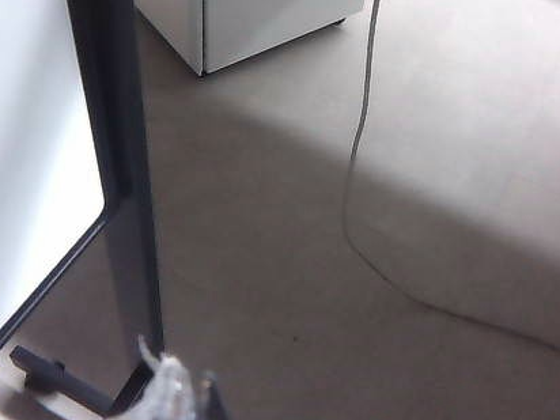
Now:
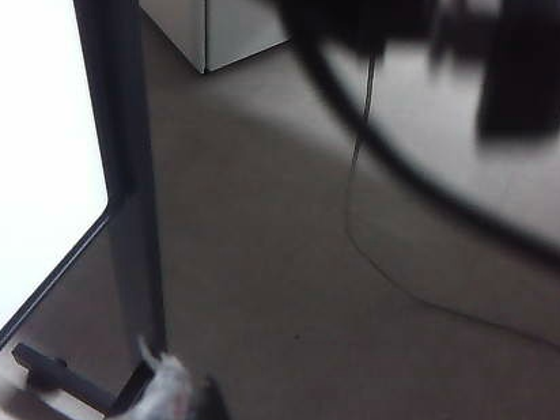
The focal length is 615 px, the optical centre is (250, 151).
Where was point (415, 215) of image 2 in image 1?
[413, 216]
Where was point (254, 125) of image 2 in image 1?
[252, 127]
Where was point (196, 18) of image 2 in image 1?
[194, 20]
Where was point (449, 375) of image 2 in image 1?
[447, 377]
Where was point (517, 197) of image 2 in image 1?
[515, 198]
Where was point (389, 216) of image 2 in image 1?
[387, 218]
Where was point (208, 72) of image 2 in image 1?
[206, 74]
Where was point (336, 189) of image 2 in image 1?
[334, 191]
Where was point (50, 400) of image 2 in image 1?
[49, 402]
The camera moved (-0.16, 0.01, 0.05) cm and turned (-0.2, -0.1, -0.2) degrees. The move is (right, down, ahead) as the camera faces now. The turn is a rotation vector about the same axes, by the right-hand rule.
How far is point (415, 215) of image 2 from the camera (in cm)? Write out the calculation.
Same point in image 1: (413, 216)
Lens distortion: small
With the camera's turn undone = (413, 216) rotated by (0.2, 0.1, 0.2) degrees = (414, 214)
Shift in x = 414 - 415 = -1 px, too small to triangulate
Estimated depth ≈ 122.9 cm
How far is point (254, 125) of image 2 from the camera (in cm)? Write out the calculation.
Same point in image 1: (252, 127)
Lens distortion: small
With the camera's turn undone = (252, 127) rotated by (0.2, 0.1, 0.2) degrees = (253, 125)
Shift in x = 253 - 254 = -1 px, too small to triangulate
Estimated depth ≈ 136.6 cm
